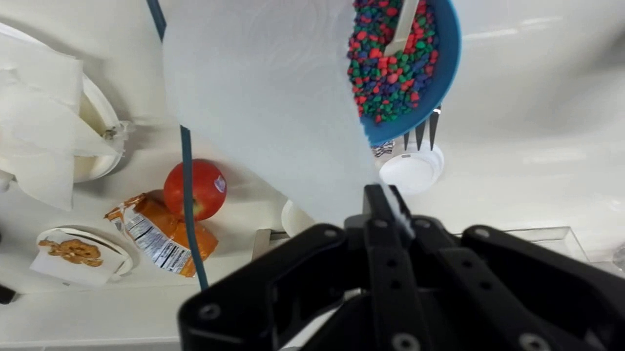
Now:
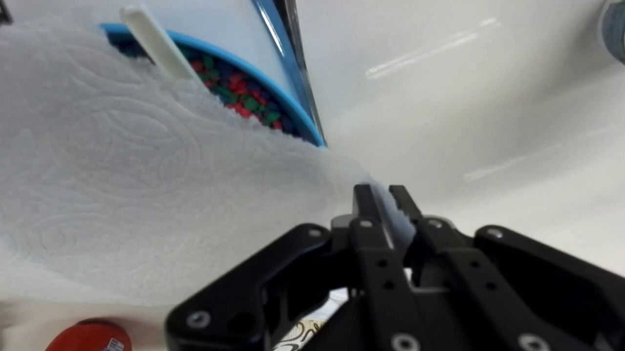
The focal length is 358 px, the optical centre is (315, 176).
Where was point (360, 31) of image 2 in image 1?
out of view
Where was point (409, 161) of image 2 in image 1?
[478, 98]
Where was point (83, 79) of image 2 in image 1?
out of view
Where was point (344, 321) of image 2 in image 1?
on the gripper
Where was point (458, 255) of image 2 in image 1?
on the gripper
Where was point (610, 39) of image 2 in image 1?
out of view
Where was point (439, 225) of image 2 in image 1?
on the gripper
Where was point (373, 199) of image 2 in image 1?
on the gripper
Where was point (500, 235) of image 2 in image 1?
on the gripper
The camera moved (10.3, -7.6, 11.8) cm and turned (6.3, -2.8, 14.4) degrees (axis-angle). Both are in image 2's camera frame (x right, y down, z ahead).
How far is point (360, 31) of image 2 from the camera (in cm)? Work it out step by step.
In image 1: out of view, so can't triangulate
Depth ≈ 20.5 cm
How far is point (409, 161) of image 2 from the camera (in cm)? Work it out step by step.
In image 1: (478, 98)
Lens distortion: small
Corrected for the turn = (478, 98) rotated by (-6.3, 2.8, -14.4) degrees = (475, 97)
Parallax in x = 475 - 409 = 66 px
Pixels from centre = 475 - 315 = 160 px
Depth = (focal length · move right - pixels from centre · move ahead) / parallax = (358 · 10.3 - 160 · 11.8) / 66 = (3687.4 - 1888) / 66 = 1799.4 / 66 = 27.3 cm
